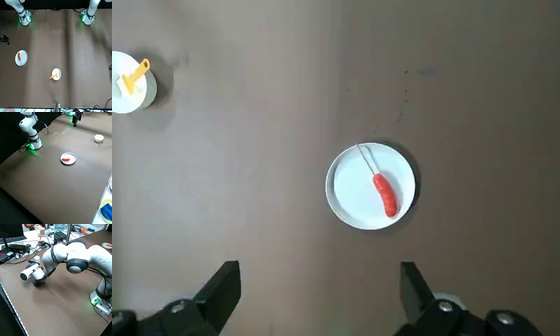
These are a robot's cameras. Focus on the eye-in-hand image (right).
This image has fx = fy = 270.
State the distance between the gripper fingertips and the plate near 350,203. approx. 428 mm
